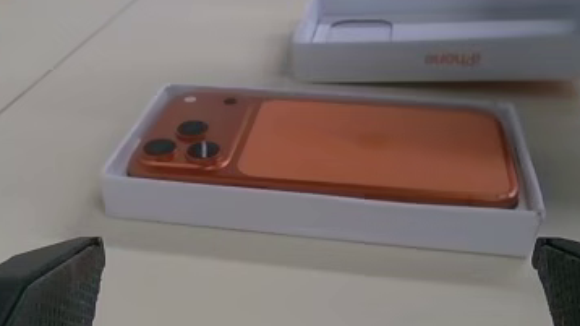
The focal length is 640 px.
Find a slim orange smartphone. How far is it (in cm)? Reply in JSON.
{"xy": [392, 151], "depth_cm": 26.9}
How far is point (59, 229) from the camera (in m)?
0.262
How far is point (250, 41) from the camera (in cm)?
42.6
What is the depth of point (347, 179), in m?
0.251
